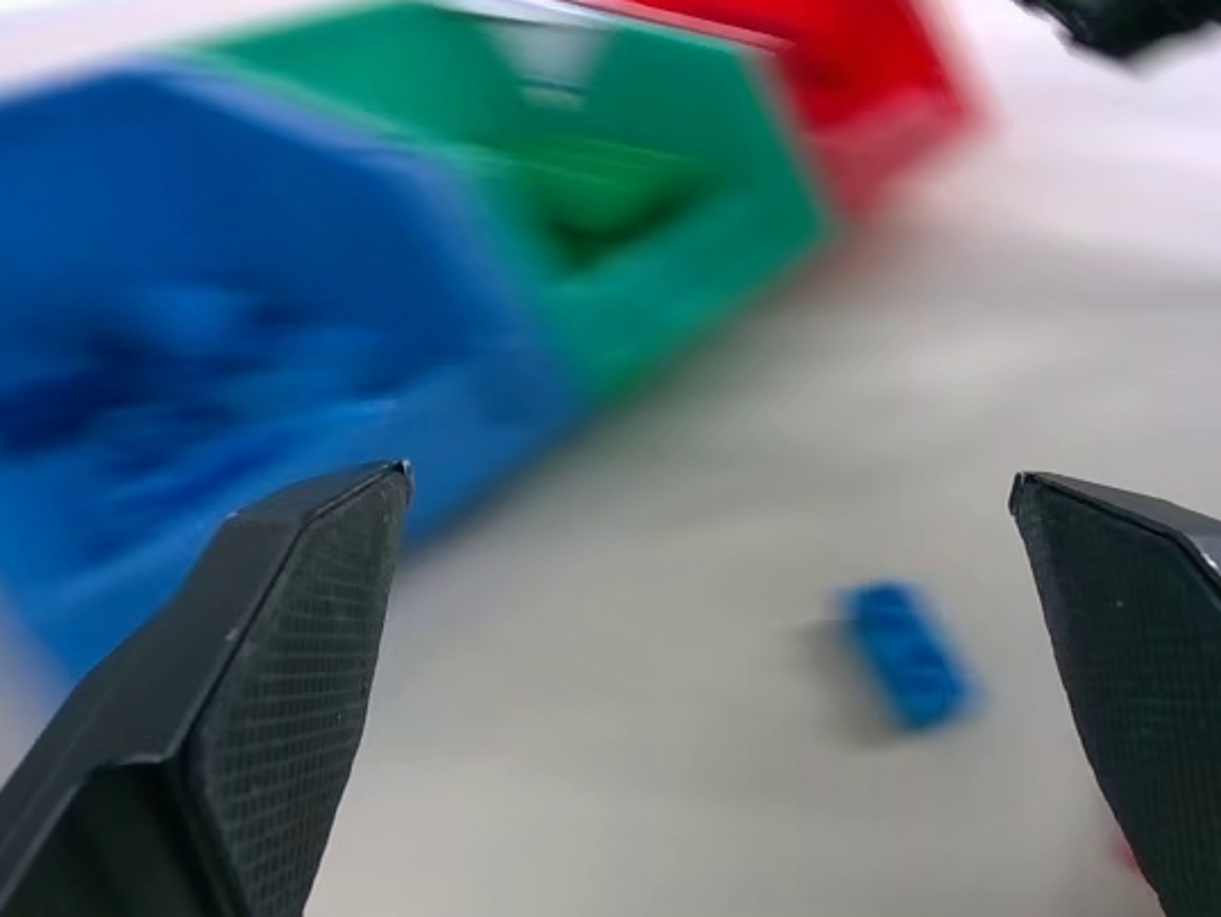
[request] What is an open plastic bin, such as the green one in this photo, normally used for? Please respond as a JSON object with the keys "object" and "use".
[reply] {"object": "green bin", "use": "storing and sorting small items"}
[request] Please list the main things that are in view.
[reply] Gripper fingers, three coloured bins, a small block, a pale surface
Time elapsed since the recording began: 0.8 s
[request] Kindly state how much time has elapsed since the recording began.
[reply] 0.8 s
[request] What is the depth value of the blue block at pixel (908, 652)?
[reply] 0.189 m
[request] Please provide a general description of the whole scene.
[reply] A dark gripper with two textured fingers is open above a pale surface on which a small blue block lies. Blue, green and red bins stand in a row behind it, and the background is blurred.
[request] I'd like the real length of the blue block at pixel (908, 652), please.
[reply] 0.035 m
